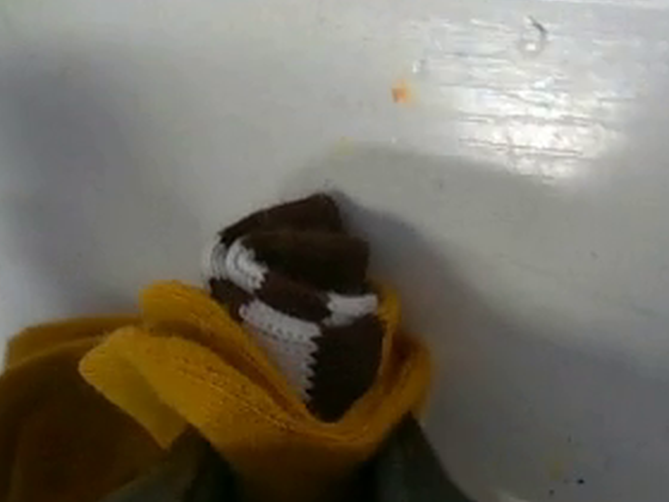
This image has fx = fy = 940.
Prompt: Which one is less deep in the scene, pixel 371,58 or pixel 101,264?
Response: Pixel 371,58 and pixel 101,264 differ in depth, and the closer of them is pixel 371,58.

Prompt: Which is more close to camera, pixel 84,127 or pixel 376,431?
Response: Comparing pixel 84,127 and pixel 376,431, the smaller distance from the camera belongs to pixel 376,431.

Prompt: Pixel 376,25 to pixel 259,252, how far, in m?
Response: The straight-line distance between pixel 376,25 and pixel 259,252 is 0.035 meters.

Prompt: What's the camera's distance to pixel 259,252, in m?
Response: The camera is separated from pixel 259,252 by 0.133 meters.

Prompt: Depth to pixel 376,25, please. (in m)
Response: Pixel 376,25 is at a depth of 0.124 meters.

